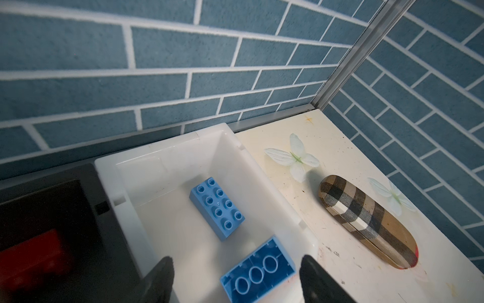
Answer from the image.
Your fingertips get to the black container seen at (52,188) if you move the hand 113 mm to the left, 28 mm up and 23 mm forward.
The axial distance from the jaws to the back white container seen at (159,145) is 72 mm.
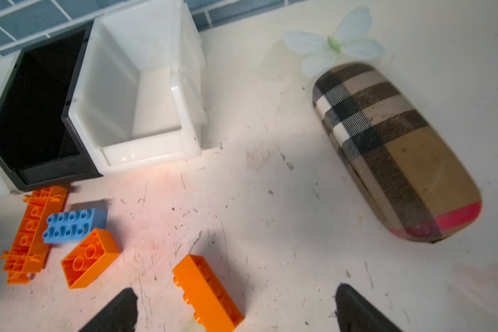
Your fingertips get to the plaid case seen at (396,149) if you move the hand 129 mm to the right, 27 mm up and 98 mm forward.
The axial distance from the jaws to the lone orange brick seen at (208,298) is 47 mm.
